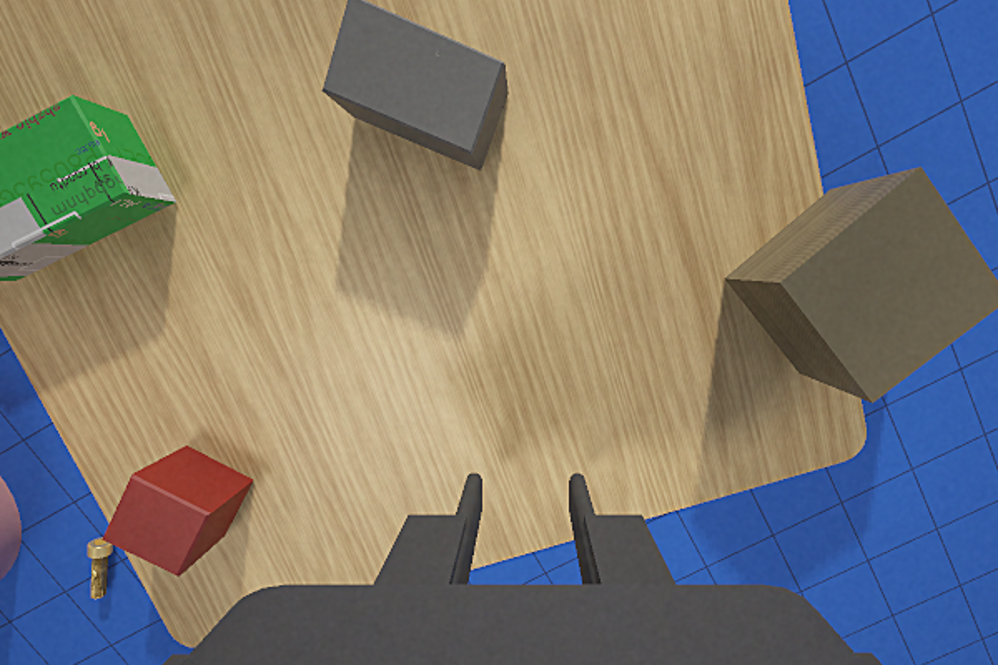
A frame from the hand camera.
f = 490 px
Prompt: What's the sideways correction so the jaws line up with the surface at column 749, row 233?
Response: Should be 0.079 metres to the right.

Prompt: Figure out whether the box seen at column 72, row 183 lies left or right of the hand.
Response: From what I can see, left.

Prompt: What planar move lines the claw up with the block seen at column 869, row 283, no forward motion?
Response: Move the gripper 0.096 metres to the right and 0.069 metres up.

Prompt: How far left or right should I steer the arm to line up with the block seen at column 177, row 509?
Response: My estimate is 0.117 metres to the left.

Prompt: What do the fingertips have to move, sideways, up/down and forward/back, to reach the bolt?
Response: About 0.169 metres to the left, 0.041 metres down and 0.026 metres forward.

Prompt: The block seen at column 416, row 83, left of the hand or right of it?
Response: Looks like left.

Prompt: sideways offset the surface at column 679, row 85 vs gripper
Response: Estimate: 0.051 metres to the right.

